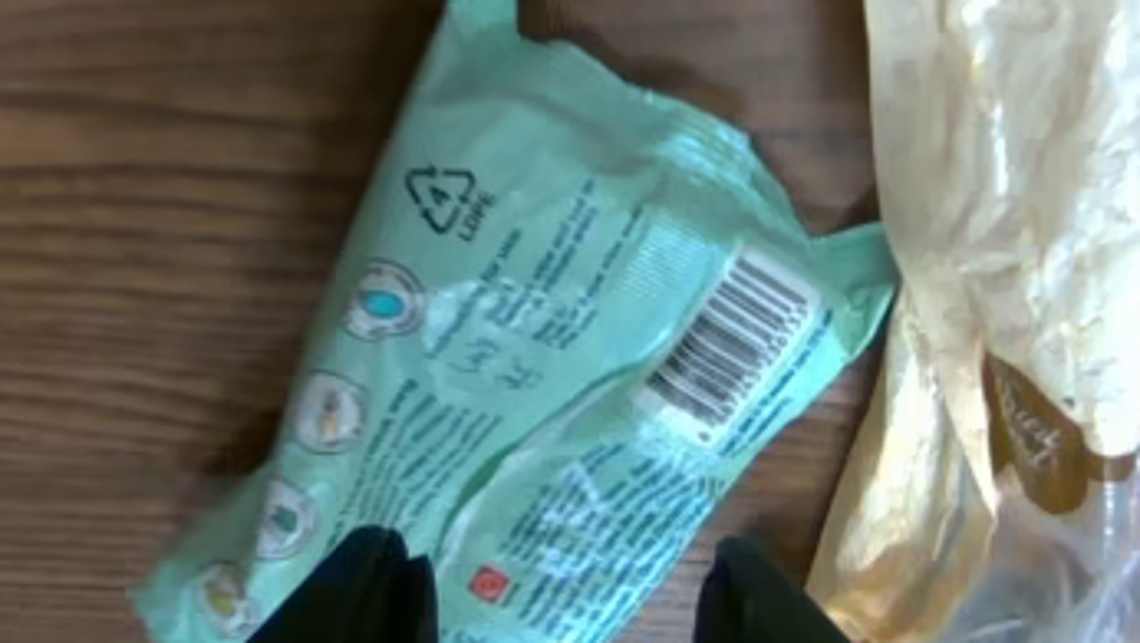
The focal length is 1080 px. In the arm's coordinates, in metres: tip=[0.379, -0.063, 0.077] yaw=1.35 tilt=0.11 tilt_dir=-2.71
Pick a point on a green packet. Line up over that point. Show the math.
Green packet: at (548, 403)
Where the gripper would land: (569, 328)
Gap right in the picture: about -0.003 m
Gap up in the picture: about -0.011 m
Picture right, in the arm's axes = (cos(yaw), sin(yaw)) = (cos(1.35), sin(1.35)) = (0.219, 0.976)
Picture up, in the arm's axes = (-sin(yaw), cos(yaw)) = (-0.976, 0.219)
Move = gap right * picture right + gap up * picture up = -0.003 * (0.219, 0.976) + (-0.011) * (-0.976, 0.219) = (0.010, -0.005) m
New position = tip + move = (0.379, -0.063) + (0.010, -0.005) = (0.389, -0.068) m
Length of the move = sqrt(0.010^2 + (-0.005)^2) = 0.011 m
Lined up before moving (within 0.02 m)? 0.011 < 0.02, so yes
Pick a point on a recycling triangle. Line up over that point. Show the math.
Recycling triangle: at (453, 199)
Where the gripper would land: (569, 328)
Gap right in the picture: about -0.015 m
Gap up in the picture: about 0.016 m
Picture right, in the arm's axes = (cos(yaw), sin(yaw)) = (cos(1.35), sin(1.35)) = (0.219, 0.976)
Picture up, in the arm's axes = (-sin(yaw), cos(yaw)) = (-0.976, 0.219)
Move = gap right * picture right + gap up * picture up = -0.015 * (0.219, 0.976) + 0.016 * (-0.976, 0.219) = (-0.019, -0.011) m
New position = tip + move = (0.379, -0.063) + (-0.019, -0.011) = (0.360, -0.074) m
Length of the move = sqrt((-0.019)^2 + (-0.011)^2) = 0.022 m
Lined up before moving (within 0.02 m)? 0.022 >= 0.02, so no
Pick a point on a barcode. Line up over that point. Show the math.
Barcode: at (733, 334)
Where the gripper would land: (569, 328)
Gap right in the picture: about 0.022 m
Gap up in the picture: about -0.001 m
Picture right, in the arm's axes = (cos(yaw), sin(yaw)) = (cos(1.35), sin(1.35)) = (0.219, 0.976)
Picture up, in the arm's axes = (-sin(yaw), cos(yaw)) = (-0.976, 0.219)
Move = gap right * picture right + gap up * picture up = 0.022 * (0.219, 0.976) + (-0.001) * (-0.976, 0.219) = (0.006, 0.021) m
New position = tip + move = (0.379, -0.063) + (0.006, 0.021) = (0.385, -0.042) m
Length of the move = sqrt(0.006^2 + 0.021^2) = 0.022 m
Lined up before moving (within 0.02 m)? 0.022 >= 0.02, so no
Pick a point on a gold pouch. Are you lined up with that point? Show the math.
Gold pouch: at (1075, 8)
Where the gripper would land: (569, 328)
Gap right in the picture: about 0.058 m
Gap up in the picture: about 0.043 m
Picture right, in the arm's axes = (cos(yaw), sin(yaw)) = (cos(1.35), sin(1.35)) = (0.219, 0.976)
Picture up, in the arm's axes = (-sin(yaw), cos(yaw)) = (-0.976, 0.219)
Move = gap right * picture right + gap up * picture up = 0.058 * (0.219, 0.976) + 0.043 * (-0.976, 0.219) = (-0.029, 0.066) m
New position = tip + move = (0.379, -0.063) + (-0.029, 0.066) = (0.350, 0.003) m
Length of the move = sqrt((-0.029)^2 + 0.066^2) = 0.072 m
Lined up (within 0.02 m)? 0.072 >= 0.02, so no
